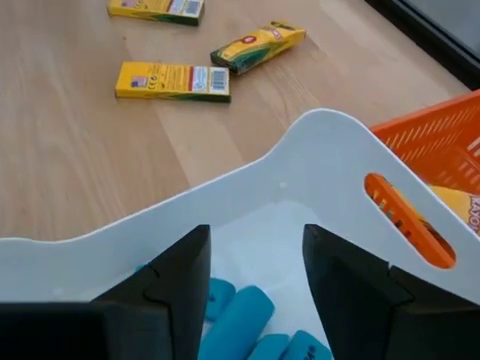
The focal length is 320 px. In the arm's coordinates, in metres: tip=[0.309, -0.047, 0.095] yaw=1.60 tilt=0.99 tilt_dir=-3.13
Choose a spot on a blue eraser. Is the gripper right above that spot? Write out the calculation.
Blue eraser: pixel (231, 336)
Spot straight below the gripper: (239, 302)
Offset right in the picture ≈ -0.004 m
Offset up in the picture ≈ -0.017 m
Picture right, in the arm's axes = (cos(yaw), sin(yaw)) = (cos(1.60), sin(1.60)) = (-0.029, 1.000)
Picture up, in the arm's axes = (-sin(yaw), cos(yaw)) = (-1.000, -0.029)
Move = offset right × picture right + offset up × picture up = -0.004 × (-0.029, 1.000) + (-0.017) × (-1.000, -0.029) = (0.017, -0.004) m
Goal = tip + move = (0.309, -0.047) + (0.017, -0.004) = (0.326, -0.051) m
Length of the move = √(0.017² + (-0.004)²) = 0.017 m
Lined up (within 0.02 m)? 0.017 < 0.02, so yes
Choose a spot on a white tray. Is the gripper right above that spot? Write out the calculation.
White tray: pixel (298, 188)
Spot straight below the gripper: (239, 302)
Offset right in the picture ≈ 0.041 m
Offset up in the picture ≈ 0.077 m
Picture right, in the arm's axes = (cos(yaw), sin(yaw)) = (cos(1.60), sin(1.60)) = (-0.029, 1.000)
Picture up, in the arm's axes = (-sin(yaw), cos(yaw)) = (-1.000, -0.029)
Move = offset right × picture right + offset up × picture up = 0.041 × (-0.029, 1.000) + 0.077 × (-1.000, -0.029) = (-0.078, 0.039) m
Goal = tip + move = (0.309, -0.047) + (-0.078, 0.039) = (0.231, -0.008) m
Length of the move = √((-0.078)² + 0.039²) = 0.087 m
Lined up (within 0.02 m)? 0.087 ≥ 0.02, so no
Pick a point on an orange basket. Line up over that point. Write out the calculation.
Orange basket: pixel (469, 141)
Spot straight below the gripper: (239, 302)
Offset right in the picture ≈ 0.190 m
Offset up in the picture ≈ 0.132 m
Picture right, in the arm's axes = (cos(yaw), sin(yaw)) = (cos(1.60), sin(1.60)) = (-0.029, 1.000)
Picture up, in the arm's axes = (-sin(yaw), cos(yaw)) = (-1.000, -0.029)
Move = offset right × picture right + offset up × picture up = 0.190 × (-0.029, 1.000) + 0.132 × (-1.000, -0.029) = (-0.138, 0.186) m
Goal = tip + move = (0.309, -0.047) + (-0.138, 0.186) = (0.171, 0.139) m
Length of the move = √((-0.138)² + 0.186²) = 0.232 m
Lined up before the move (within 0.02 m)? 0.232 ≥ 0.02, so no
